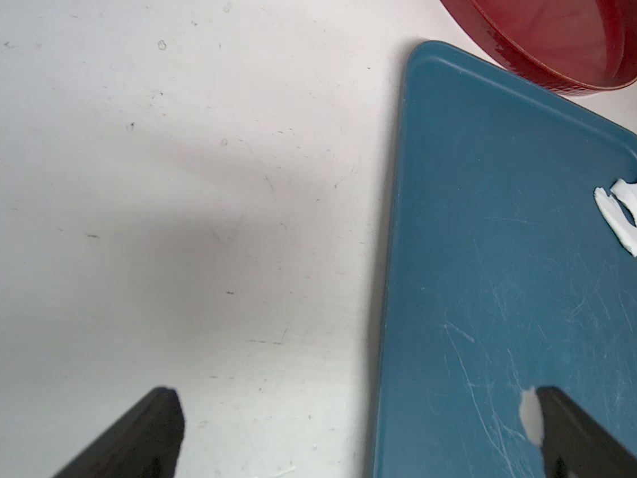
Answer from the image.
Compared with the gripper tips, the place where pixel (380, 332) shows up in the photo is higher.
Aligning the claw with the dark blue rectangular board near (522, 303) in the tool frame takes 0.104 m right and 0.083 m down.
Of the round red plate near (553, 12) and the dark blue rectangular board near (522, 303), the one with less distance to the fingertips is the dark blue rectangular board.
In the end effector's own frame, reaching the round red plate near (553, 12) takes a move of 0.192 m right, 0.062 m up and 0.346 m forward.
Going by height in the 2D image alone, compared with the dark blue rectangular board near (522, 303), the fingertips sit lower.
